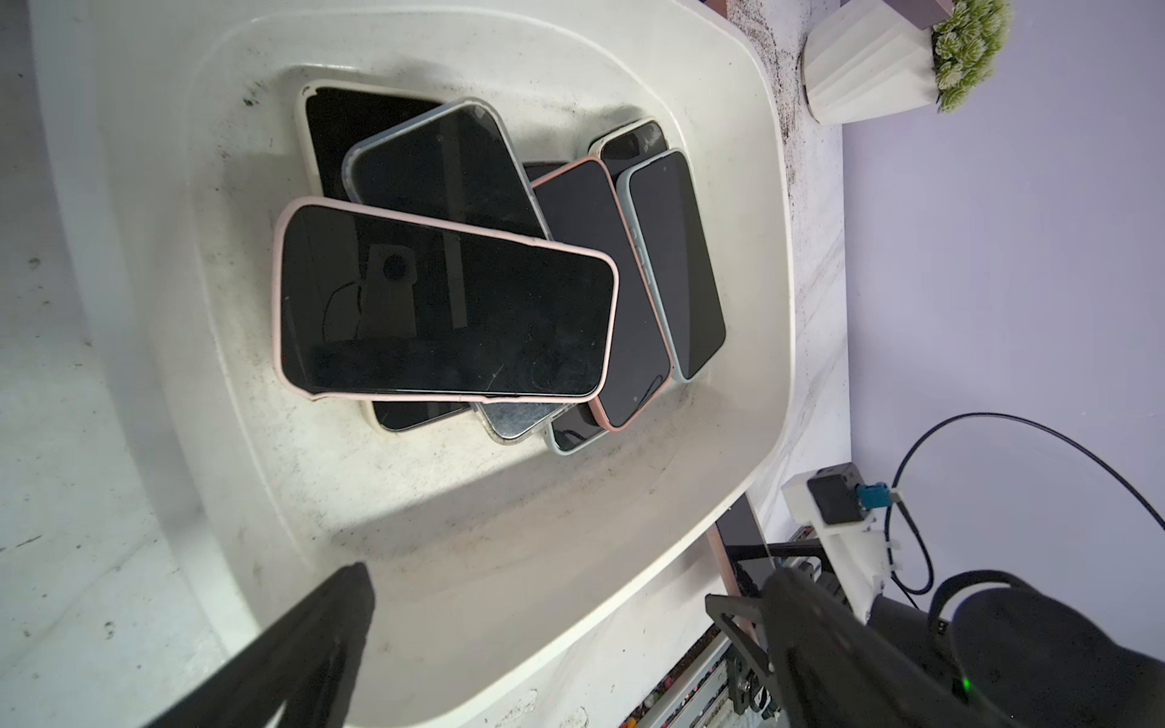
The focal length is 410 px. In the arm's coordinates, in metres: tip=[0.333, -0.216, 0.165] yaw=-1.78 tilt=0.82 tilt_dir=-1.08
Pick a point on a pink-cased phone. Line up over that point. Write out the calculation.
Pink-cased phone: pixel (297, 203)
Spot straight below the gripper: (393, 469)
Error right in the picture ≈ -0.045 m
Error up in the picture ≈ 0.109 m
Picture right, in the arm's axes = (cos(yaw), sin(yaw)) = (cos(-1.78), sin(-1.78)) = (-0.208, -0.978)
Picture up, in the arm's axes = (-sin(yaw), cos(yaw)) = (0.978, -0.208)
Move = error right × picture right + error up × picture up = -0.045 × (-0.208, -0.978) + 0.109 × (0.978, -0.208) = (0.116, 0.021) m
New position = tip + move = (0.333, -0.216) + (0.116, 0.021) = (0.449, -0.195) m
Length of the move = √(0.116² + 0.021²) = 0.118 m
Lined up before moving (within 0.02 m)? 0.118 ≥ 0.02, so no
